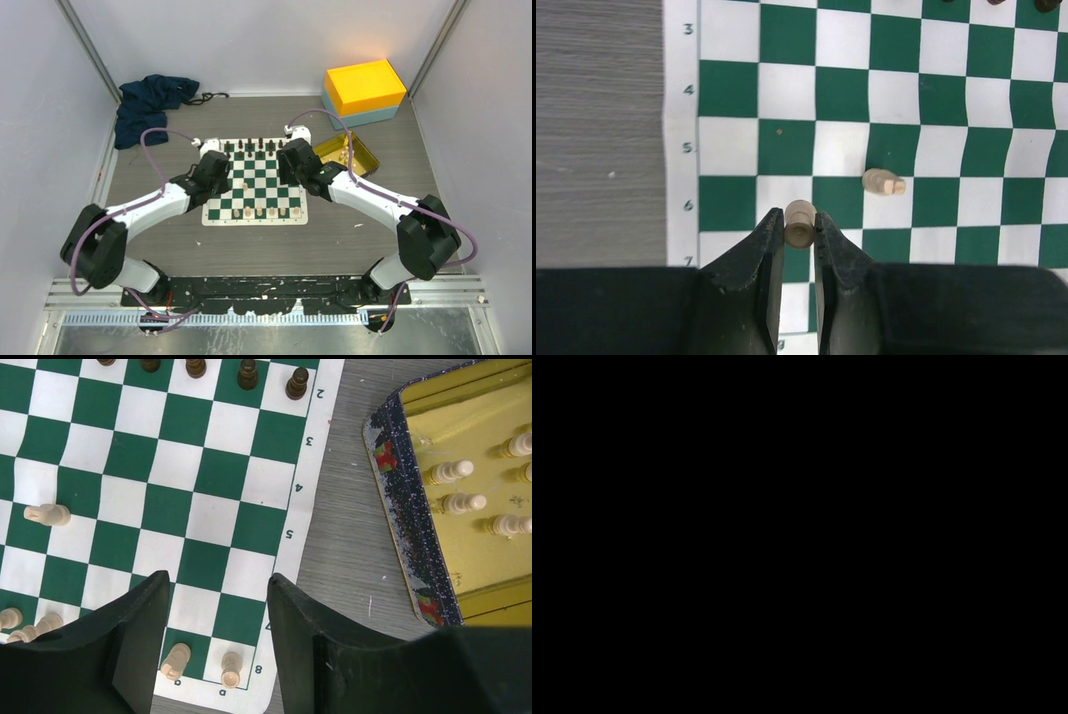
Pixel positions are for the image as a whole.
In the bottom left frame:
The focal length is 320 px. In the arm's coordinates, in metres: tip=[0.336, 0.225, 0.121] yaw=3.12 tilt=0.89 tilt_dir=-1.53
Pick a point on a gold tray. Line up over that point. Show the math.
Gold tray: pixel (475, 559)
Going straight down, the gripper lands at: (227, 564)
Error right in the image: about 0.187 m
Error up in the image: about 0.005 m
Image right, in the arm's axes = (cos(yaw), sin(yaw)) = (cos(3.12), sin(3.12)) = (-1.000, 0.022)
Image up, in the arm's axes = (-sin(yaw), cos(yaw)) = (-0.022, -1.000)
Move = error right * image right + error up * image up = 0.187 * (-1.000, 0.022) + 0.005 * (-0.022, -1.000) = (-0.187, -0.001) m
Target = tip + move = (0.336, 0.225) + (-0.187, -0.001) = (0.149, 0.224) m
Distance to move = sqrt((-0.187)^2 + (-0.001)^2) = 0.187 m
Lined up before moving (within 0.02 m)? 0.187 >= 0.02, so no
